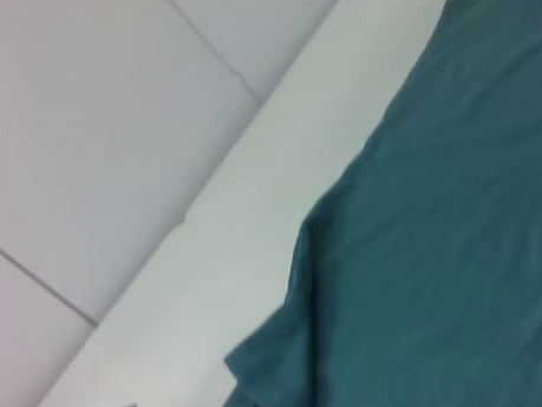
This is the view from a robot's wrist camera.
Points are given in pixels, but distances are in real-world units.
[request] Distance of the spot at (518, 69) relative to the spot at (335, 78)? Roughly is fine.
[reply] 0.34 meters.
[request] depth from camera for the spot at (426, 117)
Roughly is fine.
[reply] 0.62 meters.
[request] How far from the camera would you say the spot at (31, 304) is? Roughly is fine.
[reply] 0.86 meters.
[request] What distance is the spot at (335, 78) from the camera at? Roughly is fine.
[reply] 0.88 meters.
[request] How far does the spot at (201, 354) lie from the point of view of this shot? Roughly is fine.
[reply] 0.63 meters.
